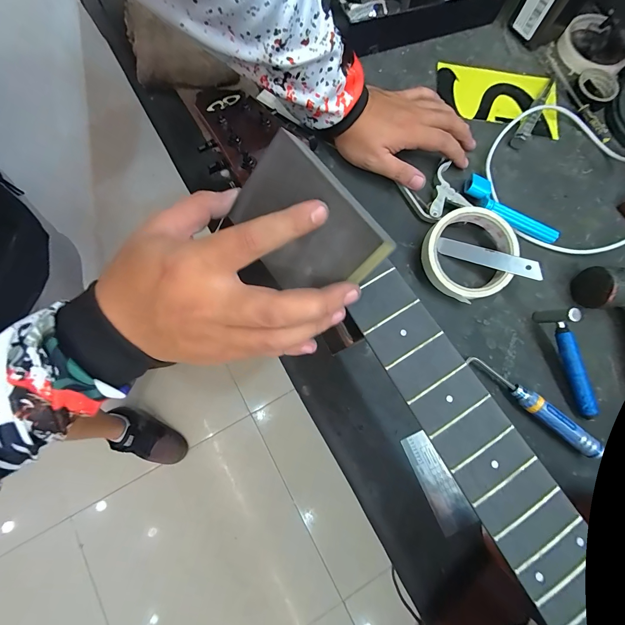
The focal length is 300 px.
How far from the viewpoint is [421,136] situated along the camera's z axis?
1.061ft

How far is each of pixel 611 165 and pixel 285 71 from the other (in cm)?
39.3

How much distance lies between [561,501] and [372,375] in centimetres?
16.0

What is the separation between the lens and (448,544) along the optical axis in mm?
273

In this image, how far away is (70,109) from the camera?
50.6 cm

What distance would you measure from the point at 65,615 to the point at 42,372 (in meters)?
1.26

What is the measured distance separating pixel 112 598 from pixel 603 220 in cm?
149.5

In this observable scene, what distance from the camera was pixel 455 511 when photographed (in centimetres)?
27.8

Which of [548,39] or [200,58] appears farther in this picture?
[548,39]

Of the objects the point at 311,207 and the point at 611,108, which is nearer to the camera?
the point at 311,207

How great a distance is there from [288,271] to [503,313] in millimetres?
252

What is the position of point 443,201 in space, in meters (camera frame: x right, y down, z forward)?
(0.144, -0.121, 0.332)

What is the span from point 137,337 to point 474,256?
0.32 meters

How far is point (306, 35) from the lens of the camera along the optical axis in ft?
0.80

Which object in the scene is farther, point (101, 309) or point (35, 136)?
point (35, 136)

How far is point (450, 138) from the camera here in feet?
1.07

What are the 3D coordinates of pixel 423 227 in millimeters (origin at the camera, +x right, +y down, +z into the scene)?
(122, -93, 334)

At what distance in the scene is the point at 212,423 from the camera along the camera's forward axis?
3.235 feet

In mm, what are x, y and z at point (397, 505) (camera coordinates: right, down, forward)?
(78, 177, 279)

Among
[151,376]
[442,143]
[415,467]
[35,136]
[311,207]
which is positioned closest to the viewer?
[311,207]

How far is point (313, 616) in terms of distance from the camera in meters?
0.89

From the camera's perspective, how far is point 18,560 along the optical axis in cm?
93.5

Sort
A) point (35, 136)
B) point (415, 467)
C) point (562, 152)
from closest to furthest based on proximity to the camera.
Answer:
point (415, 467) < point (562, 152) < point (35, 136)
